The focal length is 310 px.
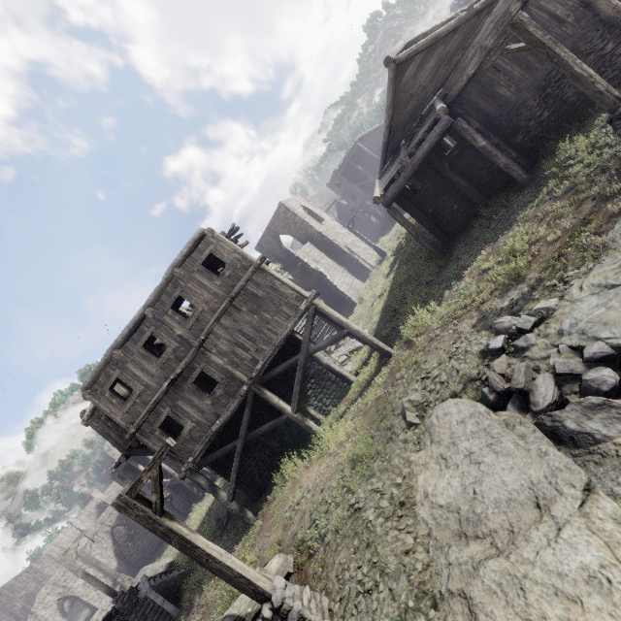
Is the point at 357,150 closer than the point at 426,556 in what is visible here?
No

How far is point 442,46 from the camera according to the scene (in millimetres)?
13234

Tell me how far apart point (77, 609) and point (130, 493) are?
6075cm

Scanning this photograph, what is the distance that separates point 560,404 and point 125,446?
17.8 metres

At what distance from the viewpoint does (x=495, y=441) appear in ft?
19.9

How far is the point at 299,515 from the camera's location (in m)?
10.3

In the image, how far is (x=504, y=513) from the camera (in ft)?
16.4

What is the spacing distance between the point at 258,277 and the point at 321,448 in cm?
797

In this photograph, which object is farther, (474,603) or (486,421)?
(486,421)

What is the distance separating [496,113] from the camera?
13.8 m

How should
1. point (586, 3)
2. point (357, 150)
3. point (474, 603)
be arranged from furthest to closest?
1. point (357, 150)
2. point (586, 3)
3. point (474, 603)

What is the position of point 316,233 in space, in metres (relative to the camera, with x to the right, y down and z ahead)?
(0.63, -7.65, 30.78)

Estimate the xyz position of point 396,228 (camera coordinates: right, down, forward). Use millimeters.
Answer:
(10008, -9556, 36188)

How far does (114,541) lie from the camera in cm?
3525

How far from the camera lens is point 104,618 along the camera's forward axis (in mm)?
17359

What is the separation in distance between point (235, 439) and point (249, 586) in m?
10.2

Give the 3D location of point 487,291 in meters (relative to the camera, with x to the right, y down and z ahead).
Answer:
(5.79, -0.62, 10.15)

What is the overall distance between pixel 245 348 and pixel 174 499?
141 ft

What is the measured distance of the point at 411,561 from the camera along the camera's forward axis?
572cm

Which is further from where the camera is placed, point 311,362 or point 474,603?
point 311,362

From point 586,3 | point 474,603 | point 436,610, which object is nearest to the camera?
point 474,603

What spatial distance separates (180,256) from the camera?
13.7 m

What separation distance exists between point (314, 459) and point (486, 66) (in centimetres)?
1495
